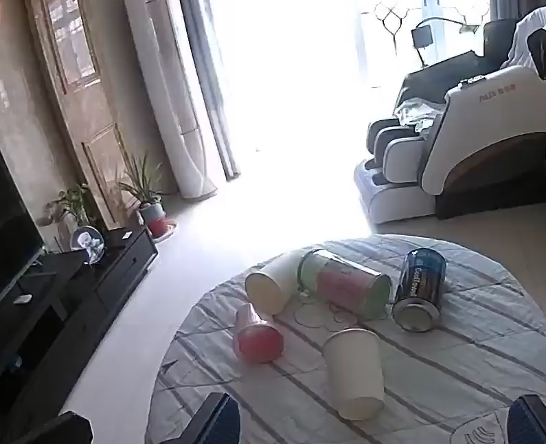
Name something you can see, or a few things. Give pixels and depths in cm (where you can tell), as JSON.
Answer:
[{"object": "cream cup", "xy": [269, 282], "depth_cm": 61.0}, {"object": "dark blue can", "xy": [419, 291], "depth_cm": 51.3}, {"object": "TV cabinet", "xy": [57, 293]}, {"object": "white paper cup", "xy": [354, 373], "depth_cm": 43.2}, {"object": "pink cup", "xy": [256, 341], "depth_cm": 54.4}]

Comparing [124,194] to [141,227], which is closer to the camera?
[141,227]

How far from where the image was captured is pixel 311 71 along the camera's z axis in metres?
3.121

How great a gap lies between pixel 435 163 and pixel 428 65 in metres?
0.803

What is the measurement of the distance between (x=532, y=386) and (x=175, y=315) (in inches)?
67.59

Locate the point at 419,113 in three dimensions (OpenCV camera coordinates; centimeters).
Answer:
(75.3, -59.8, 212.3)

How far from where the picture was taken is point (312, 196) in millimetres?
2622

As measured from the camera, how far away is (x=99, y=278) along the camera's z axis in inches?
77.63

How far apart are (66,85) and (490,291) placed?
7.675 feet

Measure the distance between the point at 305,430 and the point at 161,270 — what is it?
1.981 meters

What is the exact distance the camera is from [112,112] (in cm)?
255.1

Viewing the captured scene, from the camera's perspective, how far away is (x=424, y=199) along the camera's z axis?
202.3 centimetres

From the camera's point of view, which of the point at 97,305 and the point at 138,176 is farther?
the point at 138,176

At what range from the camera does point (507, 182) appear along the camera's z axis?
190.4 centimetres

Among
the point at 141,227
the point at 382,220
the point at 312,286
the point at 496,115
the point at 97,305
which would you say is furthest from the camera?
the point at 141,227

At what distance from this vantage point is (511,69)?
165.8 centimetres

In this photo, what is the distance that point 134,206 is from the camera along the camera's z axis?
2679 millimetres

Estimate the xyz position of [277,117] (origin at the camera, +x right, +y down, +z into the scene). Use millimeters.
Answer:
(9, -839, 3372)
